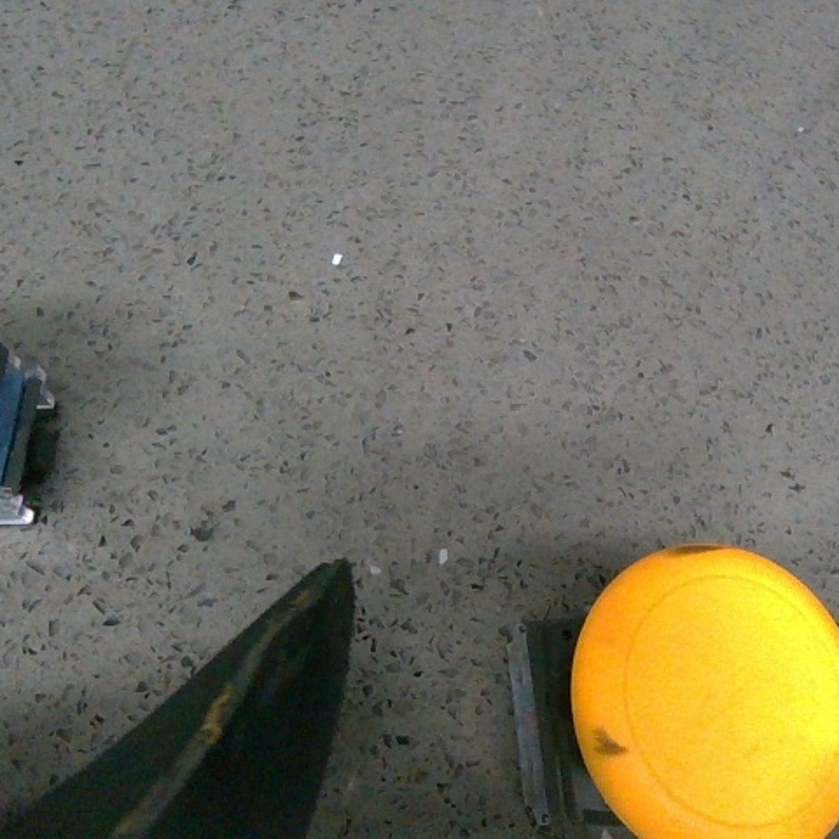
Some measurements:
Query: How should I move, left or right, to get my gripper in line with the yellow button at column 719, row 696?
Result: Right, no doubt.
